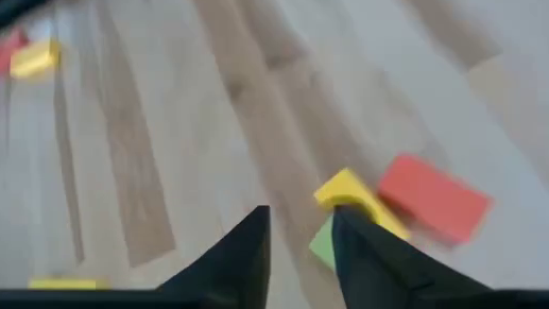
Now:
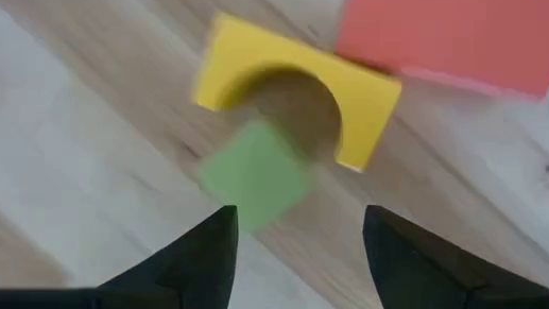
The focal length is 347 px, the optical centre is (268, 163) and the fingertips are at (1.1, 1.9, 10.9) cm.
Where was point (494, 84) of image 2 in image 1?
[446, 227]
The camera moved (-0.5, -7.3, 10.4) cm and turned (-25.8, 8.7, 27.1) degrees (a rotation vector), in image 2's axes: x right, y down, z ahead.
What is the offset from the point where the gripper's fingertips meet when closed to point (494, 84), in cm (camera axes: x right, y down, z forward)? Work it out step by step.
Match in image 1: (446, 227)
Lens distortion: small
Corrected for the turn = (446, 227) rotated by (25.8, -8.7, -27.1) degrees = (367, -4)
Parallax in x = 367 - 494 = -127 px
Pixels from centre = 367 - 268 = 99 px
Depth = (focal length * move right - pixels from centre * move ahead) / parallax = (347 * (-0.5) - 99 * 10.4) / (-127) = (-173.5 - 1029.6) / (-127) = -1203.1 / (-127) = 9.5 cm
Right of the camera = (x - centre x) * depth / focal length = (494 - 268) * 9.5 / 347 = 6.2 cm
Down from the camera = (y - centre y) * depth / focal length = (84 - 163) * 9.5 / 347 = -2.2 cm
From the fingertips = (right, down, depth) - fingertips = (6.2, -2.2, 9.5) - (1.1, 1.9, 10.9) = (5.1, -4.1, -1.4) cm
Would the fingertips close on that exact spot? no
